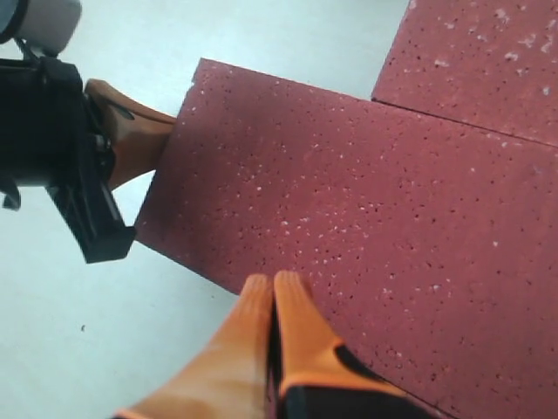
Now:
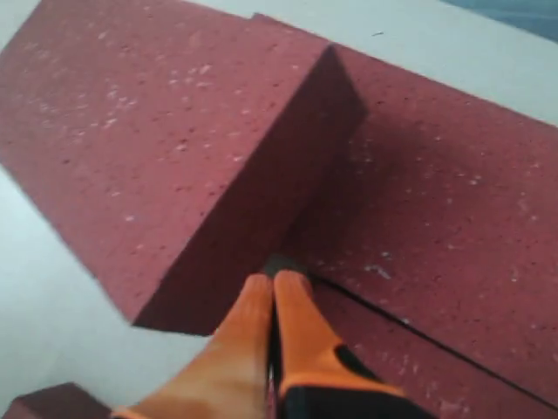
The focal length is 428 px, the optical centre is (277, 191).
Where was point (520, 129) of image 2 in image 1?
out of view
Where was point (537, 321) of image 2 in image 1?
out of view
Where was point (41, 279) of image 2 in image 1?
[201, 16]
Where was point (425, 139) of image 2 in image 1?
out of view
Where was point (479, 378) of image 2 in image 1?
out of view
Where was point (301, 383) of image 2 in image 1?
on the gripper
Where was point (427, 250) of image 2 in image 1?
out of view
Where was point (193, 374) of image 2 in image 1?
on the gripper
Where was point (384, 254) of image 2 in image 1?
out of view
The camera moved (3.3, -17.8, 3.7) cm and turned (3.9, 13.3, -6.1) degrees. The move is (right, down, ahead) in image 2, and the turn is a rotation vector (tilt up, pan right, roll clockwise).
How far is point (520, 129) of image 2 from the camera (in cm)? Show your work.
In image 1: out of view, so can't triangulate
Estimated depth ≈ 21.3 cm
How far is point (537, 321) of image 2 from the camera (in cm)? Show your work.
In image 1: out of view, so can't triangulate
Estimated depth ≈ 18.8 cm
